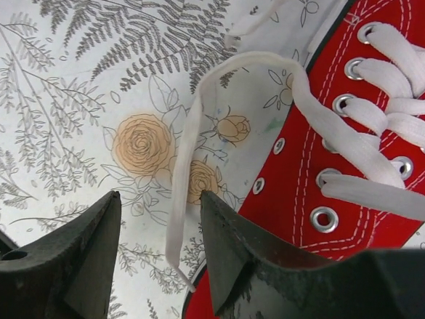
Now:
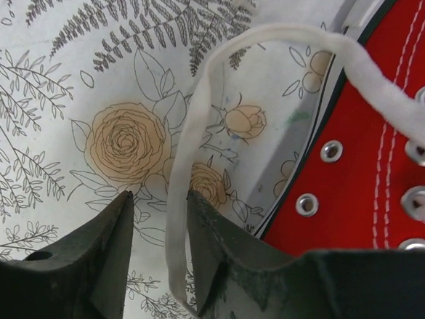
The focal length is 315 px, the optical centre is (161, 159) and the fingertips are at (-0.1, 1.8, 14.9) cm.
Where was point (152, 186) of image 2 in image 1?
[160, 177]
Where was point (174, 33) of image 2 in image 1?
[178, 62]
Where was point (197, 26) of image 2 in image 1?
[196, 56]
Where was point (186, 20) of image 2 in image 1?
[187, 52]
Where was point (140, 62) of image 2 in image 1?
[153, 84]
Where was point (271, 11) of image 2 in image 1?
[252, 43]
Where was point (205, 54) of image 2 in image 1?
[201, 77]
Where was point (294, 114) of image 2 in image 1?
[273, 122]
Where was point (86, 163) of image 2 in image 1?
[113, 159]
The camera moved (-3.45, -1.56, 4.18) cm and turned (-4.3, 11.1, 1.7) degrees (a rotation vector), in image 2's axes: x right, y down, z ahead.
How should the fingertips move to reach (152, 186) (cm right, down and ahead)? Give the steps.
Match in image 1: (160, 177)
Lens distortion: small
Corrected for the turn = (160, 177) rotated by (4.3, -11.1, -1.7) degrees = (98, 154)
Parallax in x = 98 − 152 = -54 px
Pixels from centre = 98 − 161 = -63 px
Depth = (focal length × move right − pixels from centre × move ahead) / parallax = (315 × (-3.45) − (-63) × 4.18) / (-54) = (-1086.75 − (-263.34)) / (-54) = -823.41 / (-54) = 15.2 cm
Right of the camera = (x − centre x) × depth / focal length = (152 − 161) × 15.2 / 315 = -0.4 cm
Down from the camera = (y − centre y) × depth / focal length = (186 − 159) × 15.2 / 315 = 1.3 cm
Offset = (right, down, depth) − fingertips = (-0.4, 1.3, 15.2) − (-0.1, 1.8, 14.9) = (-0.3, -0.5, 0.3) cm
Would the fingertips close on that exact spot? maybe
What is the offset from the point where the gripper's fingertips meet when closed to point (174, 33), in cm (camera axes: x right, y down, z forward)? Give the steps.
Match in image 1: (178, 62)
Lens distortion: small
Corrected for the turn = (178, 62) rotated by (4.3, -11.1, -1.7) degrees = (113, 35)
Parallax in x = 113 − 174 = -61 px
Pixels from centre = 113 − 161 = -48 px
Depth = (focal length × move right − pixels from centre × move ahead) / parallax = (315 × (-3.45) − (-48) × 4.18) / (-61) = (-1086.75 − (-200.64)) / (-61) = -886.11 / (-61) = 14.5 cm
Right of the camera = (x − centre x) × depth / focal length = (174 − 161) × 14.5 / 315 = 0.6 cm
Down from the camera = (y − centre y) × depth / focal length = (33 − 159) × 14.5 / 315 = -5.8 cm
Offset = (right, down, depth) − fingertips = (0.6, -5.8, 14.5) − (-0.1, 1.8, 14.9) = (0.7, -7.6, -0.4) cm
Would the fingertips close on that exact spot? no
